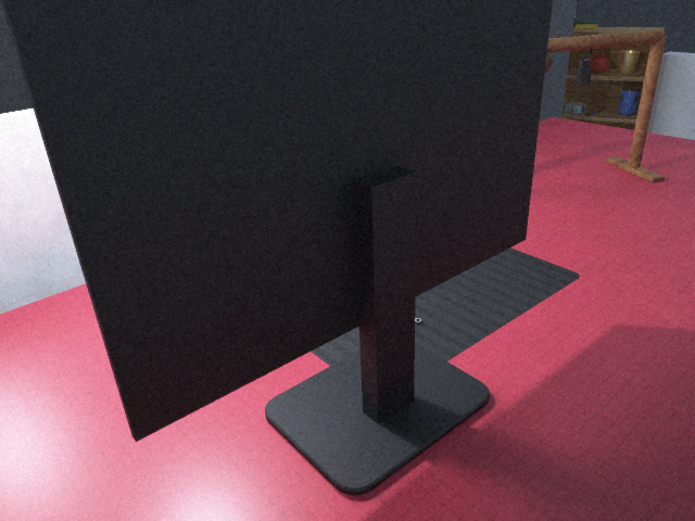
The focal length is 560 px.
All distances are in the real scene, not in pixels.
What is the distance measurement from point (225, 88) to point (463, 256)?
35.7 cm

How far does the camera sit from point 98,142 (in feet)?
1.155

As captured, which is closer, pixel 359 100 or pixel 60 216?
pixel 359 100

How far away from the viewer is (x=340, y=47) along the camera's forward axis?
0.445 meters

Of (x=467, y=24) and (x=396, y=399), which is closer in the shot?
(x=467, y=24)

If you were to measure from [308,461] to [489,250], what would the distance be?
0.321 m

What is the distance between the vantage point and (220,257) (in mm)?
439

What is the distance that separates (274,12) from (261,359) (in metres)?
0.284

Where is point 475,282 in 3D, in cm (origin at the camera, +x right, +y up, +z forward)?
(19.9, -3.5, 88.1)

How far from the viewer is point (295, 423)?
2.011ft

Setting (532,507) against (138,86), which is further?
(532,507)

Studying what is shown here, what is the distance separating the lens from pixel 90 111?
0.343m

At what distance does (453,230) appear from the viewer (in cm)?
62.2

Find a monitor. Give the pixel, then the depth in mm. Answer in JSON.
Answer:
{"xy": [287, 197], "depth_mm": 460}

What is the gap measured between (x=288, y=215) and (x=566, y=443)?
0.376 m

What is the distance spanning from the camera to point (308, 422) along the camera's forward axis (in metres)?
0.614

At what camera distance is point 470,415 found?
24.39 inches

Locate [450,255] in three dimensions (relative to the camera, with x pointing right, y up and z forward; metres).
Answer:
(0.115, 0.005, 0.634)
